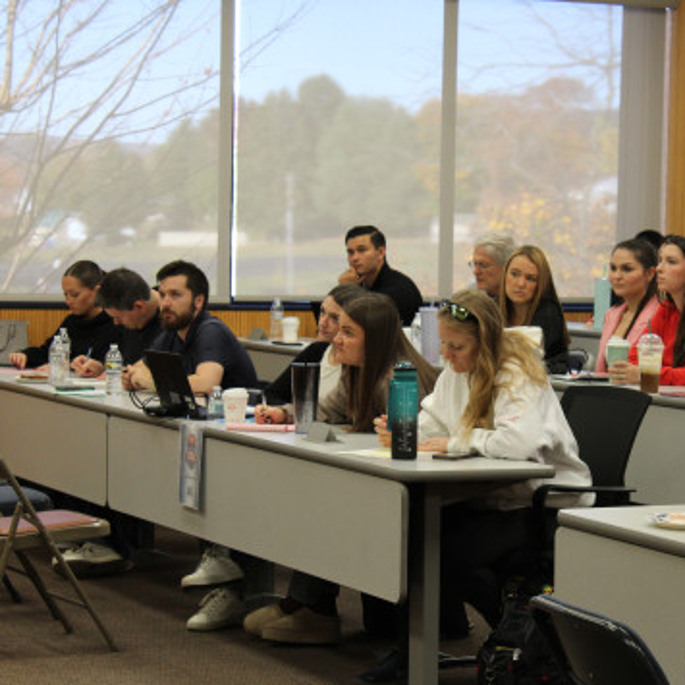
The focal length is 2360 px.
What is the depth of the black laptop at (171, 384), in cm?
827.6
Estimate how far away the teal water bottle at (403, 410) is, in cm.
660.0
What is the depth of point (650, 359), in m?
8.724
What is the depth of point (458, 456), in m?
6.759
